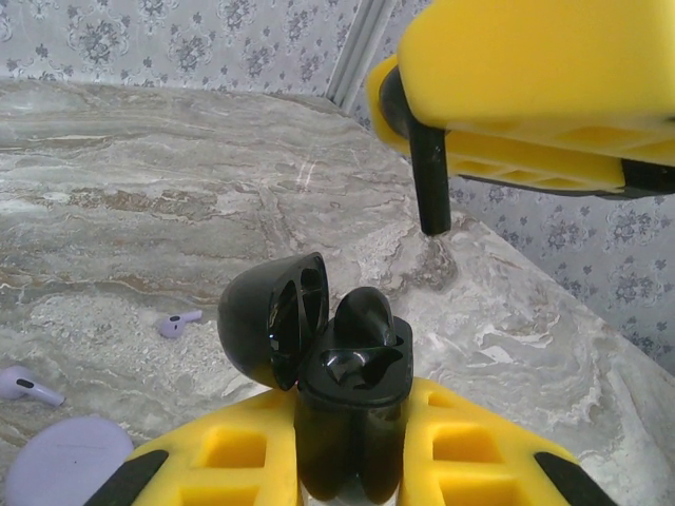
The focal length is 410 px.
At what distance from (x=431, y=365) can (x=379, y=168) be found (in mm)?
342

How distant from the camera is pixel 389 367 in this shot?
0.234 feet

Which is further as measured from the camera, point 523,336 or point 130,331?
point 523,336

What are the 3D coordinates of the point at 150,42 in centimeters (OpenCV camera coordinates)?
(-23.3, -26.5, 51.5)

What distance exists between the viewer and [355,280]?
39.2 cm

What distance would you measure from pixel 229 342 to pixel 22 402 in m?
0.21

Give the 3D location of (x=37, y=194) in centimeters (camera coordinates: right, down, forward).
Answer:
(-23.0, -4.5, 31.6)

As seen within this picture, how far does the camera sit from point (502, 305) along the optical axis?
46.4cm

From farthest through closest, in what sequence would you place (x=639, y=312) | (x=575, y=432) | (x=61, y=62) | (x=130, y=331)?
(x=639, y=312) → (x=61, y=62) → (x=575, y=432) → (x=130, y=331)

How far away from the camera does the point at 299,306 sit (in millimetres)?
74

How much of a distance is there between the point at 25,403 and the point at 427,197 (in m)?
0.24

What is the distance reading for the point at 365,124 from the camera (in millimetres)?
808

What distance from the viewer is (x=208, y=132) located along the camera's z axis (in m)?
0.49

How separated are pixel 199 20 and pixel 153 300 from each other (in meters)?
0.43

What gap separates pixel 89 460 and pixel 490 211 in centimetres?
63.7

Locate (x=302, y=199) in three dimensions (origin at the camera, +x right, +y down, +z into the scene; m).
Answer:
(-0.037, -0.059, 0.461)

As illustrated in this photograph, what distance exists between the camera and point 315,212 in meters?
0.45

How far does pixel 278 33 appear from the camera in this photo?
63.8 centimetres

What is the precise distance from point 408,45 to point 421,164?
18 mm

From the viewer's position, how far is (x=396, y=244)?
0.47 metres

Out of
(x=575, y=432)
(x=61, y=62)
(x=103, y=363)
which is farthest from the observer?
(x=61, y=62)

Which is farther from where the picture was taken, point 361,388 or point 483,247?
point 483,247

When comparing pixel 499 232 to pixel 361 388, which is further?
pixel 499 232
